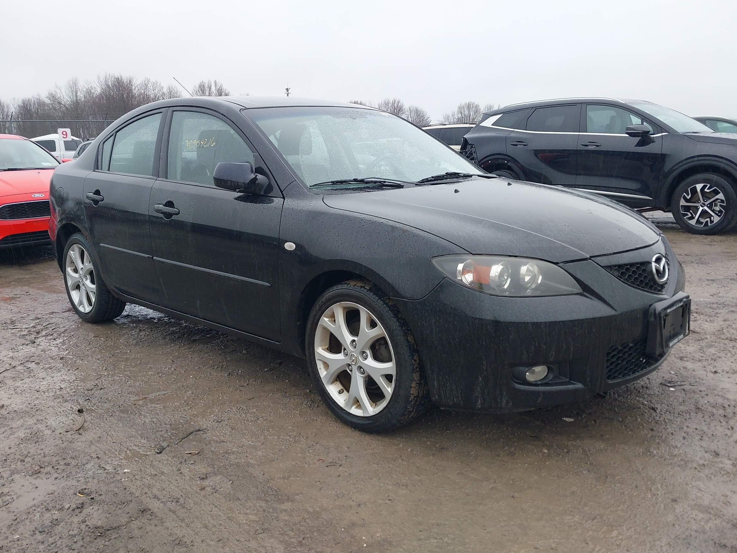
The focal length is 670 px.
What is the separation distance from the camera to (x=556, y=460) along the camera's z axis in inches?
117

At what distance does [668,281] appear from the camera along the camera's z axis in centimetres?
319

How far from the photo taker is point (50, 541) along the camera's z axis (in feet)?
8.22

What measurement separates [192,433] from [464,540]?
155cm

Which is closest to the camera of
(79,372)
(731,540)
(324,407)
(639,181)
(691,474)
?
(731,540)

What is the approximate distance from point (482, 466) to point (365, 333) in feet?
2.62

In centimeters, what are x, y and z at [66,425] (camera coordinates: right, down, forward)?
(-158, 78, 351)

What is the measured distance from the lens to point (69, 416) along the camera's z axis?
361 cm

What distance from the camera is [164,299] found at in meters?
4.37

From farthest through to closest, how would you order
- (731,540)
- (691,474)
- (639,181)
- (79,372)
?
(639,181) > (79,372) > (691,474) > (731,540)

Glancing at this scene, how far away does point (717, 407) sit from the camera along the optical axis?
11.2 ft

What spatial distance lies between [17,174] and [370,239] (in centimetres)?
713

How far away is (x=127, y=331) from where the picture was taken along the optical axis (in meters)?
5.14

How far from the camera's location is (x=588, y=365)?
9.36 ft

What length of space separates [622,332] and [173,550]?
79.1 inches

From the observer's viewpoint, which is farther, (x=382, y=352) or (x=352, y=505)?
(x=382, y=352)

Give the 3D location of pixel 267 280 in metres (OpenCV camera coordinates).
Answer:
(-0.54, 0.02, 3.57)

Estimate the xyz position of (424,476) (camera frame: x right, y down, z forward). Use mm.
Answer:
(240, 859, 2870)

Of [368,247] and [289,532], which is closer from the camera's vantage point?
[289,532]

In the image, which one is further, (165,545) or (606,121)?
(606,121)

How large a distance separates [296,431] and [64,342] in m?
2.48

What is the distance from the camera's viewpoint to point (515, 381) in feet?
9.26

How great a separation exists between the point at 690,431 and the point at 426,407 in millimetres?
1264
